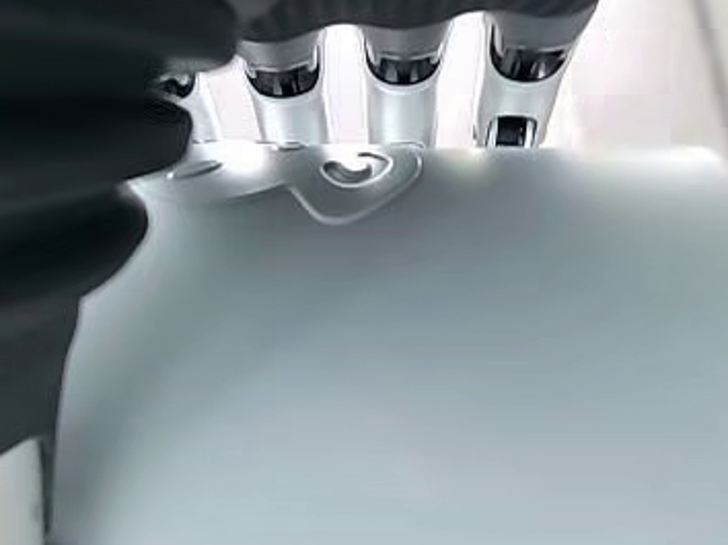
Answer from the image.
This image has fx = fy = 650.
> Relative to the surface at [130, 457], how far back does the surface at [498, 62] sit? Use mm. Number only.
41
> The surface at [266, 77] is how far from the surface at [130, 457]? Use mm. Number only.
72
> Quick one: depth of the surface at [258, 457]? Use mm. Number only.
82
> Does the surface at [315, 272] lie beyond 200 millimeters of the camera? (Y/N)
N
